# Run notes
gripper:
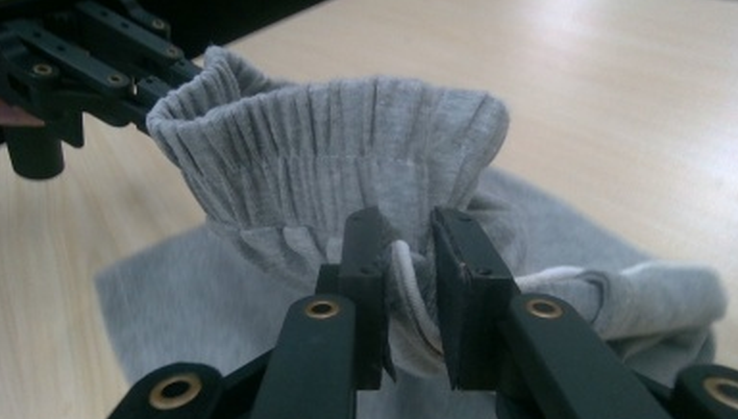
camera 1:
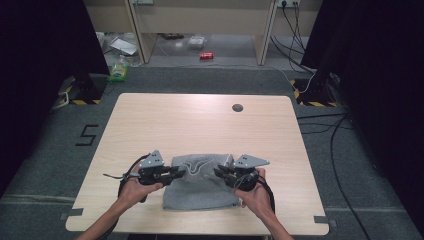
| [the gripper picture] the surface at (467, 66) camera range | 33.9 cm |
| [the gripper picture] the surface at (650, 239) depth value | 20.3 cm |
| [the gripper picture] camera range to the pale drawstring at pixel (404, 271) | 9.5 cm |
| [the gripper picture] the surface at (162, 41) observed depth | 18.9 cm |
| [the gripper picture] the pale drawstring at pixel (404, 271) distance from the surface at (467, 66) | 28.5 cm |
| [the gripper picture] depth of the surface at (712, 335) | 16.7 cm |
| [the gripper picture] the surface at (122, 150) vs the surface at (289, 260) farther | the surface at (122, 150) |
